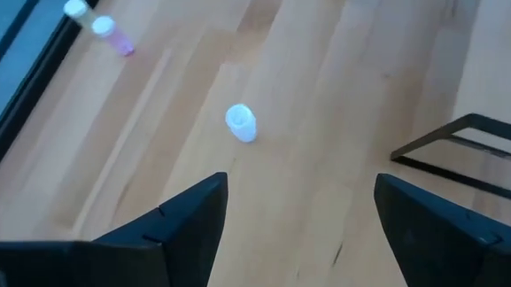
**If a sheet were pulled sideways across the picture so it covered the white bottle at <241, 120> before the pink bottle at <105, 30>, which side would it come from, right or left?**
right

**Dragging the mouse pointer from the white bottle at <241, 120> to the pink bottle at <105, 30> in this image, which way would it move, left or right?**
left

